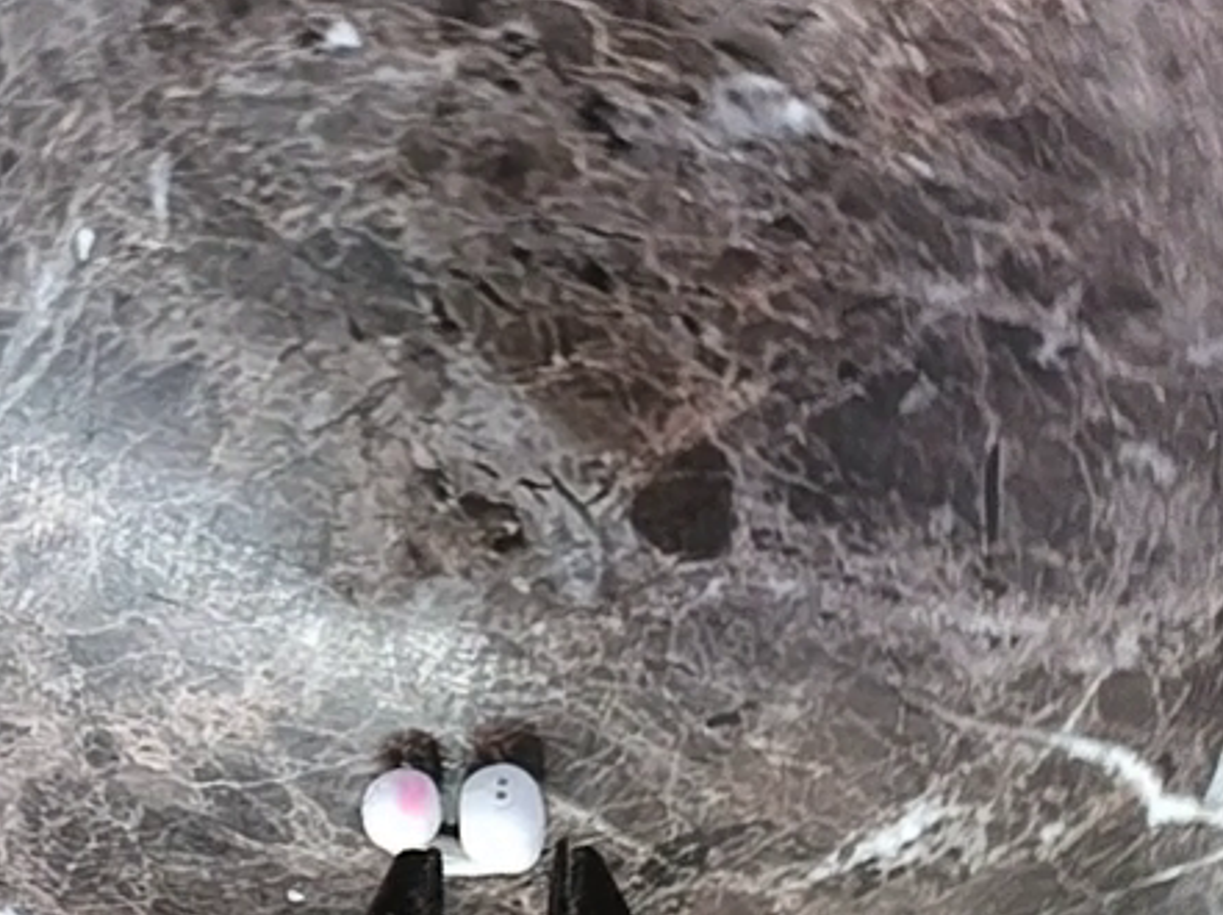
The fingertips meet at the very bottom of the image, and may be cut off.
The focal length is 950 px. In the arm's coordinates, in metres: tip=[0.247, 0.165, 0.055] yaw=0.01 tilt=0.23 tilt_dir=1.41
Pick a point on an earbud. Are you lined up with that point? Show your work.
Earbud: at (503, 819)
Where the gripper would land: (484, 690)
Offset right in the picture ≈ 0.003 m
Offset up in the picture ≈ -0.016 m
Picture right, in the arm's axes = (cos(yaw), sin(yaw)) = (cos(0.01), sin(0.01)) = (1.000, 0.010)
Picture up, in the arm's axes = (-sin(yaw), cos(yaw)) = (-0.010, 1.000)
Move = offset right · picture right + offset up · picture up = 0.003 · (1.000, 0.010) + (-0.016) · (-0.010, 1.000) = (0.003, -0.016) m
Target = tip + move = (0.247, 0.165) + (0.003, -0.016) = (0.250, 0.149) m
Length of the move = √(0.003² + (-0.016)²) = 0.016 m
Lined up (within 0.02 m)? 0.016 < 0.02, so yes
